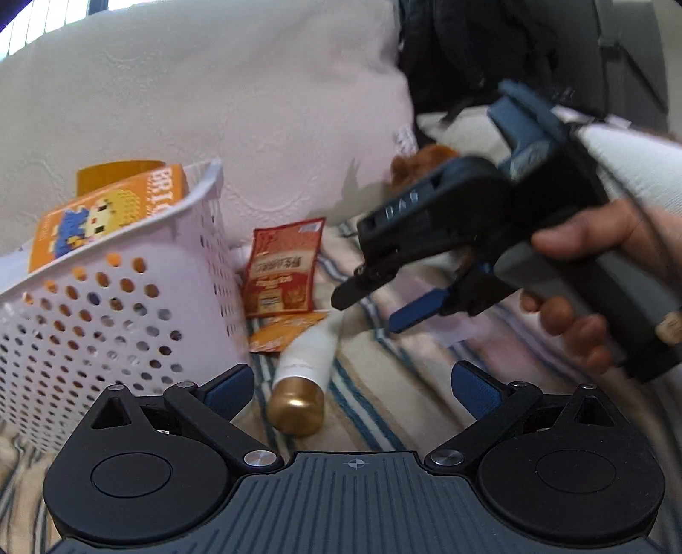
Is the breadth of the gold cap smaller than 9cm? Write 1 for yes and 0 for no. 1
Depth estimate for the gold cap, please. Give it in cm. Just the number. 19.1
Depth comparison between the orange box and the white embossed cushion: which is farther? white embossed cushion
